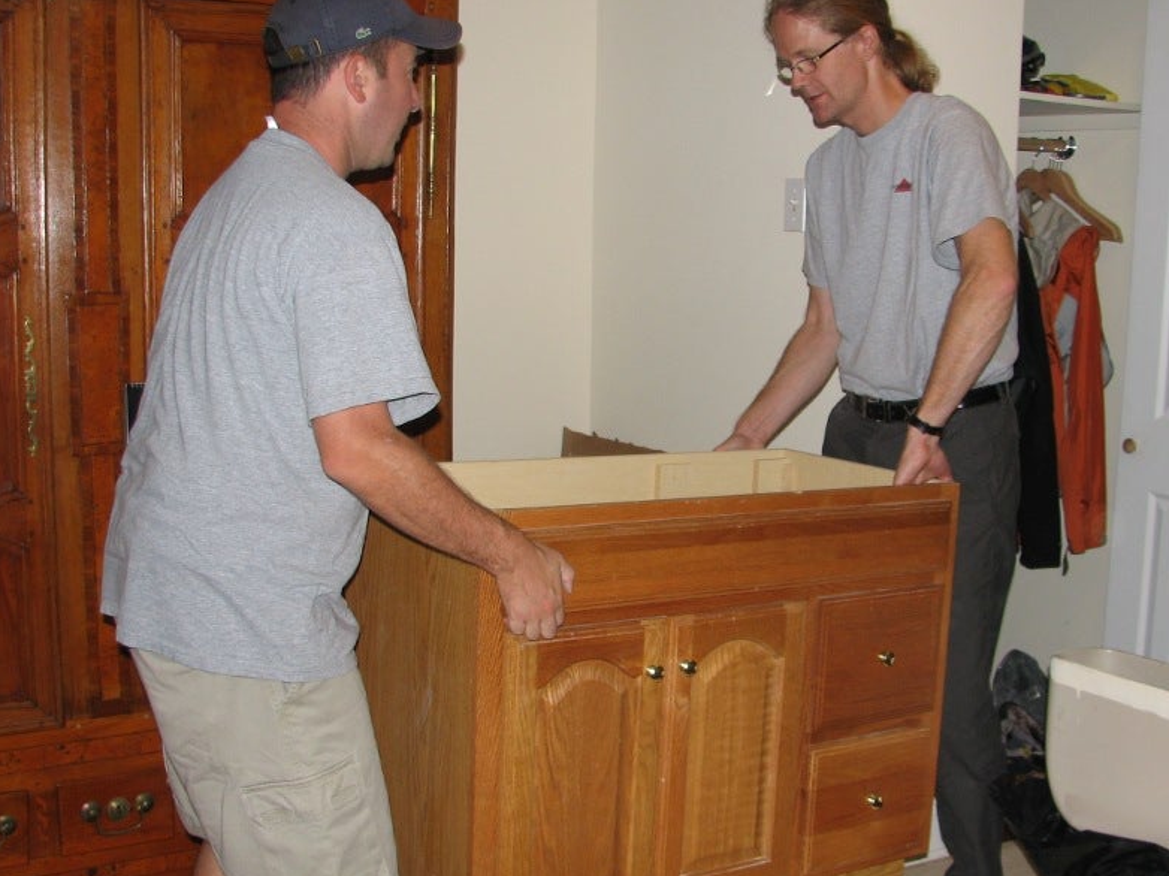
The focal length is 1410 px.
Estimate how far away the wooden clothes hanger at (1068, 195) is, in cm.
364.1
